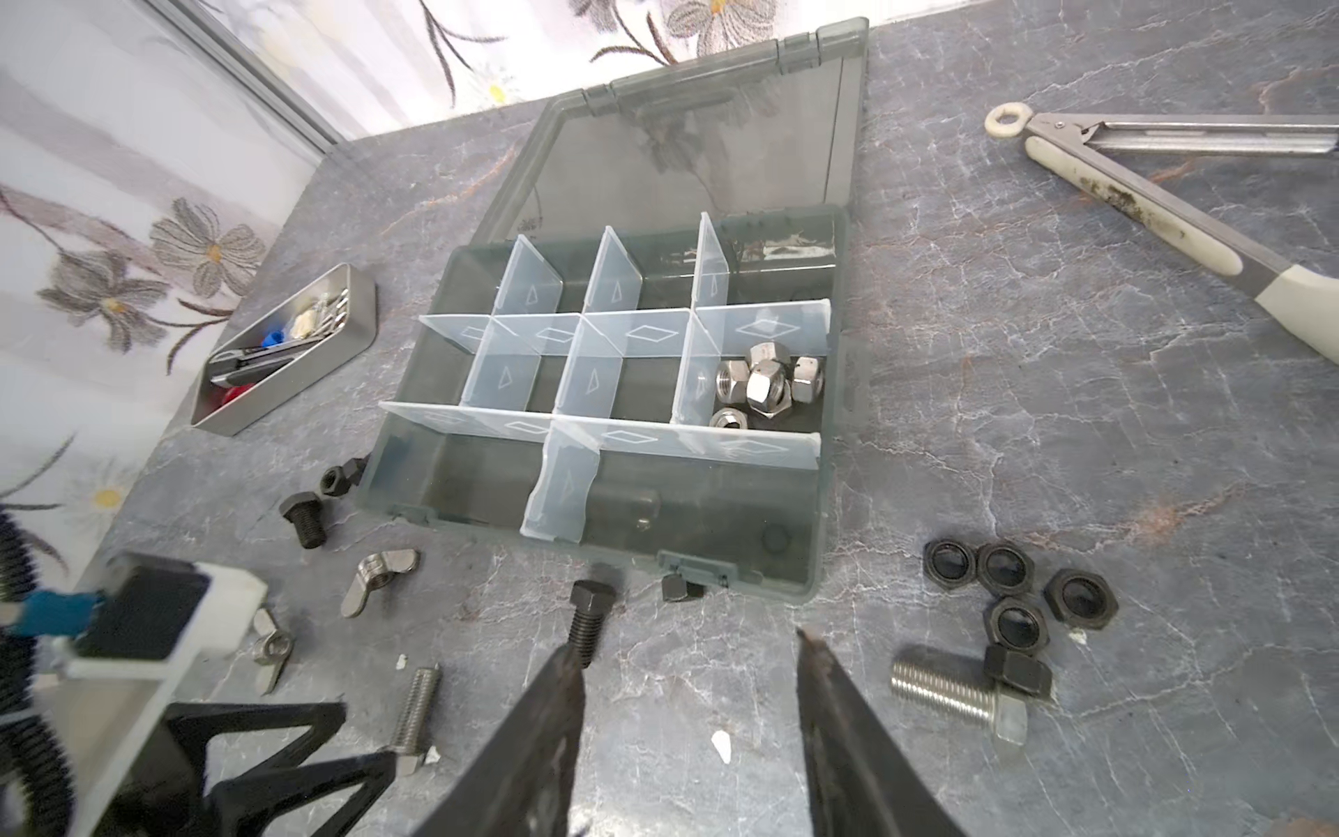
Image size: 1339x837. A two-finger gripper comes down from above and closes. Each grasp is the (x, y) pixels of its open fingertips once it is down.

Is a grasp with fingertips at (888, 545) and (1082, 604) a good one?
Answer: No

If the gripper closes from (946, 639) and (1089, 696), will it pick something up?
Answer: Yes

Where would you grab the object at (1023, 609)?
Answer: [[955, 621], [1078, 661]]

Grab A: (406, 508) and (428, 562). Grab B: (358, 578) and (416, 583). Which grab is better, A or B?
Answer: B

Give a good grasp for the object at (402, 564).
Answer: [[371, 550], [395, 602]]

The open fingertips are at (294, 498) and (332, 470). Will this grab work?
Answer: No

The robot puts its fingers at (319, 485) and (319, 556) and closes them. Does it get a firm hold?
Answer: Yes

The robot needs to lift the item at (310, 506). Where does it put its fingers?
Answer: [[292, 537], [333, 511]]

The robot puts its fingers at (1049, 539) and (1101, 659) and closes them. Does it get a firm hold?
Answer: Yes

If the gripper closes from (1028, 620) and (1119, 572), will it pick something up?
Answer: No

